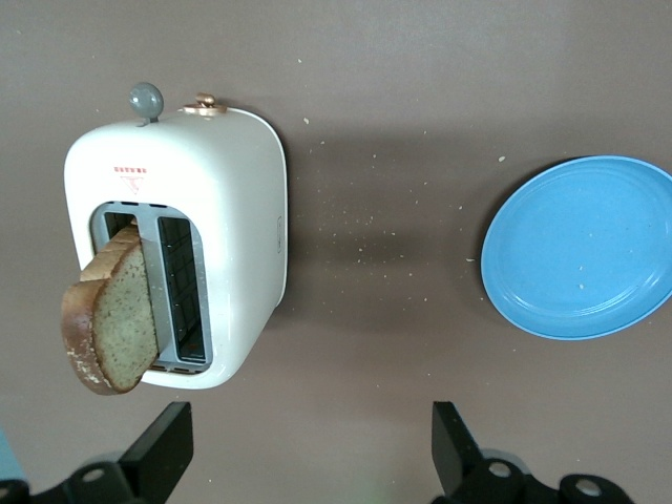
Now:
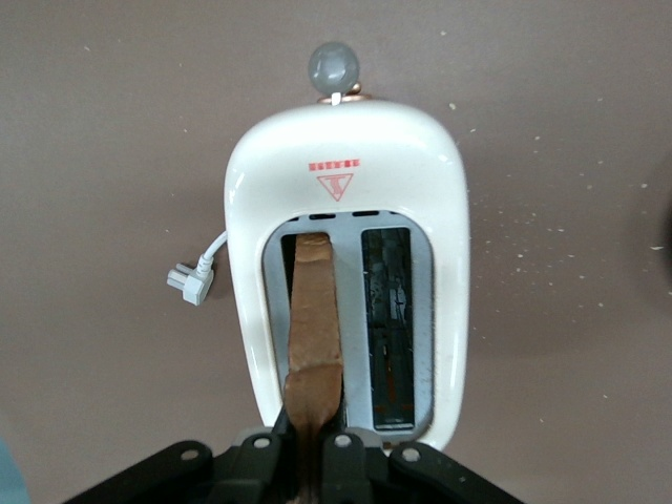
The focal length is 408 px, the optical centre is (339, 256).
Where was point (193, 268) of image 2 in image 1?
hidden
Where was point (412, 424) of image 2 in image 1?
[204, 359]
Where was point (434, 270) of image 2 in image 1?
[203, 253]
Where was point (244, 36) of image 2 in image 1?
[142, 40]
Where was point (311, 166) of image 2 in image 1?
[115, 168]
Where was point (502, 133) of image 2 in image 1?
[346, 148]
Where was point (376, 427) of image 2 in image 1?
[181, 358]
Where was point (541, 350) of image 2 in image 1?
[377, 328]
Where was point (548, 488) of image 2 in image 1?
[383, 441]
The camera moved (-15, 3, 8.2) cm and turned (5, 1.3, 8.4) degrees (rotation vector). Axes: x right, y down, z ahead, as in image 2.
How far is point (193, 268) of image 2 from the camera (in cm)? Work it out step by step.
Match in image 1: hidden, so can't triangulate
Estimated depth ≈ 38.7 cm
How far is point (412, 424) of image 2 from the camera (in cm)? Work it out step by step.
Match in image 1: (204, 359)
Lens distortion: small
With the camera's turn undone = (204, 359) rotated by (-5, -1.3, -8.4) degrees = (209, 419)
Disparity in x = 209 − 412 = -203 px
Pixels from centre = 209 − 339 = -130 px
Depth = (focal length × move right − pixels from centre × move ahead) ÷ disparity = (408 × (-15) − (-130) × 8.2) ÷ (-203) = (-6120 − (-1066)) ÷ (-203) = -5054 ÷ (-203) = 24.9 cm
